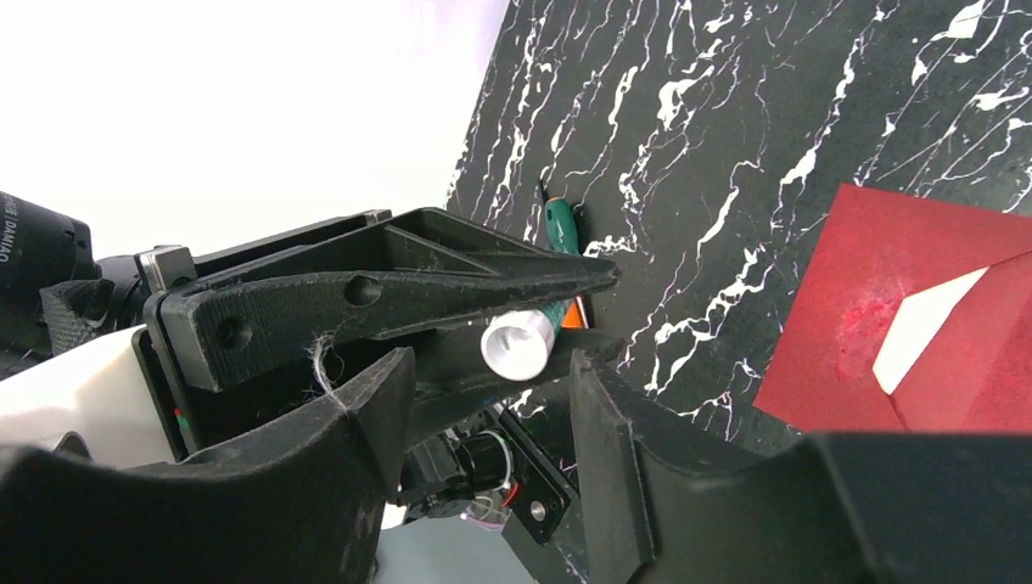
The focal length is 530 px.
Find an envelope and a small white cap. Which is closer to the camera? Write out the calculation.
Envelope: pixel (904, 349), depth ≈ 31.5 cm
Small white cap: pixel (517, 341), depth ≈ 15.6 cm
Compare the depths: 15.6 < 31.5
Answer: small white cap
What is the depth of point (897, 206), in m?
0.32
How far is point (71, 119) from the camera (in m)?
0.46
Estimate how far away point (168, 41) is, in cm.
46.6
